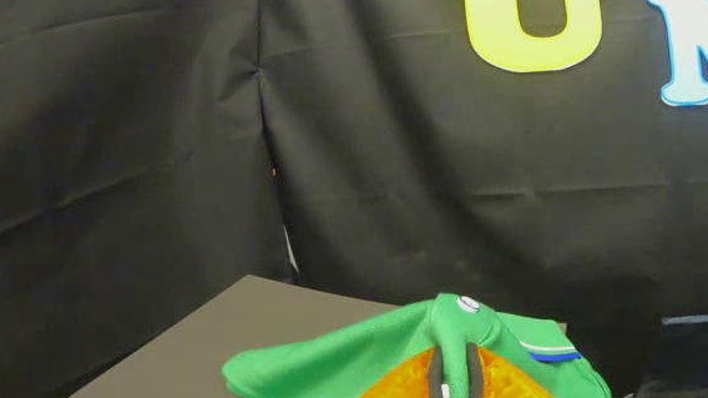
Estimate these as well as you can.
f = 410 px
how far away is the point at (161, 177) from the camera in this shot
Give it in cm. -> I'd estimate 75.8 cm.
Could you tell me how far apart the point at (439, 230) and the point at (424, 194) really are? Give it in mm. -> Around 107 mm.
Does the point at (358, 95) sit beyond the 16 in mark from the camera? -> yes
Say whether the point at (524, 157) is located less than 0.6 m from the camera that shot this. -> no
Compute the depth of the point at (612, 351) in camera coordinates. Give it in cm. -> 81.1 cm from the camera.
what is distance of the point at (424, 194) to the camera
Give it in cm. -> That's 93.1 cm.
